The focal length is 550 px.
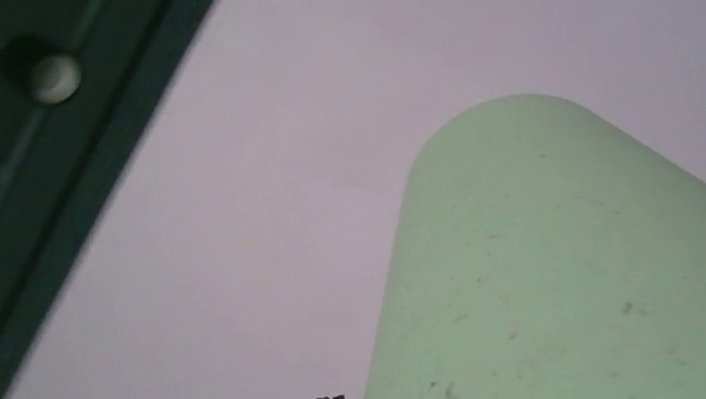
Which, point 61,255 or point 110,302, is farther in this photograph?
point 61,255

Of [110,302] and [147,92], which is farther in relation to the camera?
[147,92]

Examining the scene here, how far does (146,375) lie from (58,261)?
126.7 cm

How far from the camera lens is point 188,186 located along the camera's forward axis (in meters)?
0.551

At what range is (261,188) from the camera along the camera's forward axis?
527 millimetres

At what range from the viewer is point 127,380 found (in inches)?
20.99

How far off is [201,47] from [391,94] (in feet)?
0.701

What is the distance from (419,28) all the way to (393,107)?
75 millimetres

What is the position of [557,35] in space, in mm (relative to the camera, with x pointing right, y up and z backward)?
(170, 137, -466)

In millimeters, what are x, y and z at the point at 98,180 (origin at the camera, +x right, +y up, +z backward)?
(-741, 55, -1606)

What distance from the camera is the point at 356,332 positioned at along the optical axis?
476mm

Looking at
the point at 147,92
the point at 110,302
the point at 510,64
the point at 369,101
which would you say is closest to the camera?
the point at 510,64

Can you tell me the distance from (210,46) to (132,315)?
0.931ft

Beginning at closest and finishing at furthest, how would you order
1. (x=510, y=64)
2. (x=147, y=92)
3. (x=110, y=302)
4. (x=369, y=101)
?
(x=510, y=64), (x=369, y=101), (x=110, y=302), (x=147, y=92)

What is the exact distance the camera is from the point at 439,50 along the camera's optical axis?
0.495 m

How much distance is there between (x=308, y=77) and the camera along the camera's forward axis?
53.1cm

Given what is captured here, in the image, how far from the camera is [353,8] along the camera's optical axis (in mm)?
529

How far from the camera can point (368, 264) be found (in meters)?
0.483

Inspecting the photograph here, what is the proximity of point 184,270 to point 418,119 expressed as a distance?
266mm

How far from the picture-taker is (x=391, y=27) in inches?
20.23

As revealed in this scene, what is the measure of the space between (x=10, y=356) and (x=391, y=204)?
1614 millimetres

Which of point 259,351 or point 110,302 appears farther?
point 110,302

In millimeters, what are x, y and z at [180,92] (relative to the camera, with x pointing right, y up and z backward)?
(-178, 110, -574)
